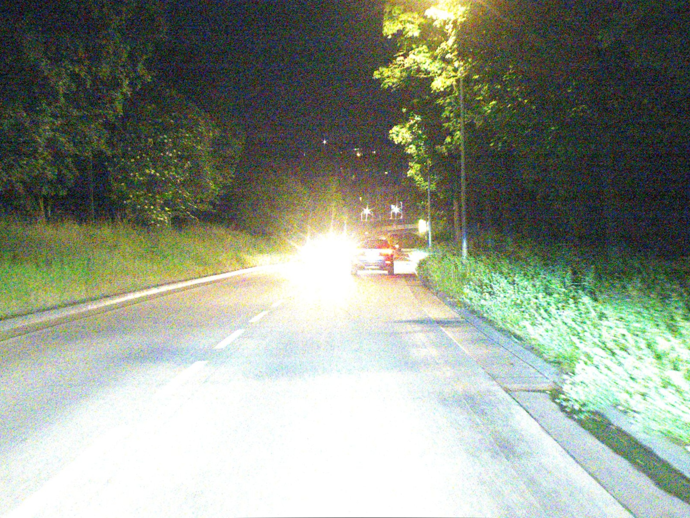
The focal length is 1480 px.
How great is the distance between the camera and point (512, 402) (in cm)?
1354

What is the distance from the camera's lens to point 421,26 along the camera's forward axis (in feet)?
142

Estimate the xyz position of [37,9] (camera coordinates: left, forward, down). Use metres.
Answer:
(7.38, 35.55, -5.95)

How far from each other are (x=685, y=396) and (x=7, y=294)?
16008mm

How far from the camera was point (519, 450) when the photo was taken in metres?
10.5

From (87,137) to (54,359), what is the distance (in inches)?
827

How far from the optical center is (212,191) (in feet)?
190

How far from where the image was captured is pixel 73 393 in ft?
46.9

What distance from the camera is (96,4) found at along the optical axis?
33.2 m

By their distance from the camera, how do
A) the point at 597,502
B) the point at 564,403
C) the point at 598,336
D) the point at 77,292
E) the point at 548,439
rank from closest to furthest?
the point at 597,502 → the point at 548,439 → the point at 564,403 → the point at 598,336 → the point at 77,292

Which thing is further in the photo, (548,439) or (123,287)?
(123,287)

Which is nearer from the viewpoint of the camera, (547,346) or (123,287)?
(547,346)

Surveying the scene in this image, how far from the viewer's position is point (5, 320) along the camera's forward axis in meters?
23.3

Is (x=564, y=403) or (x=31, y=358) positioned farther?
(x=31, y=358)

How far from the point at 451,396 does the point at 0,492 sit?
626 cm

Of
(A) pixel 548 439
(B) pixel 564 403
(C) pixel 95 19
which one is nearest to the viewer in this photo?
(A) pixel 548 439

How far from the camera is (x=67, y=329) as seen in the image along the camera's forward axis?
79.7 feet

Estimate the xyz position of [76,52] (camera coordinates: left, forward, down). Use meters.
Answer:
(5.98, 32.85, -4.55)

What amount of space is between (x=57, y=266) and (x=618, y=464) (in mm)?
20686

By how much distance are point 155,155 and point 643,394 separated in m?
44.6

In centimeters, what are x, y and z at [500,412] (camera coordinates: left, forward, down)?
(-133, 1266, 131)

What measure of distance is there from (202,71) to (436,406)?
49394 mm

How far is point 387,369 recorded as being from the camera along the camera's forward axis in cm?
1682
